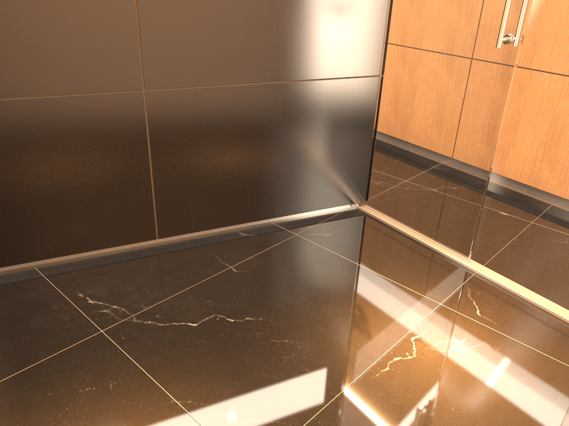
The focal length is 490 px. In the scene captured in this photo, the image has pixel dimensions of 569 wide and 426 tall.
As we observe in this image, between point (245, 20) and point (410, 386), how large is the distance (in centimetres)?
196

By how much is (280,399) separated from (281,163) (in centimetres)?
153

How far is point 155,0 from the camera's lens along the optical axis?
237 cm

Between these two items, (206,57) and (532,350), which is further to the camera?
(206,57)

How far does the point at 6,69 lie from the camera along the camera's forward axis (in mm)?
2229

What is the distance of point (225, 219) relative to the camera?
10.1 ft

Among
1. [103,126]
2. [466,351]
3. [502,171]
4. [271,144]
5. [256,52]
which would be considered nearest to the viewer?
[466,351]

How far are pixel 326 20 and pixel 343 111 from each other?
22.1 inches

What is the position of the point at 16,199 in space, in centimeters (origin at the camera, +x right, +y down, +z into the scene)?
(-135, -7, 248)

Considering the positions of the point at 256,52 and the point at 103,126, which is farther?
the point at 256,52

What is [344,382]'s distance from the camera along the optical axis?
6.67 feet

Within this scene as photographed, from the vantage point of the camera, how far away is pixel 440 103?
2.78m

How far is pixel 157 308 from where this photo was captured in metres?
2.42

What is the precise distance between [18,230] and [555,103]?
3.50 metres

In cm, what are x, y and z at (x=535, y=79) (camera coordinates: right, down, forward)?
(179, -96, 352)

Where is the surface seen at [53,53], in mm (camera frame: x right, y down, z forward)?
(-1072, -740, 2282)

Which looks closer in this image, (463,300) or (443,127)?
(463,300)

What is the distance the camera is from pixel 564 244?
3.15 m

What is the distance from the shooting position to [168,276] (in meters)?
2.67

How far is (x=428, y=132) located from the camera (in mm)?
2900

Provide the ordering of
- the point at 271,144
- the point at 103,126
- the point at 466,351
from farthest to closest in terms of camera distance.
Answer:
the point at 271,144, the point at 103,126, the point at 466,351

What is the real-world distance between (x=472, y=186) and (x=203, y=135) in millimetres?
1526

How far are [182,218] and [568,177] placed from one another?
8.85 ft
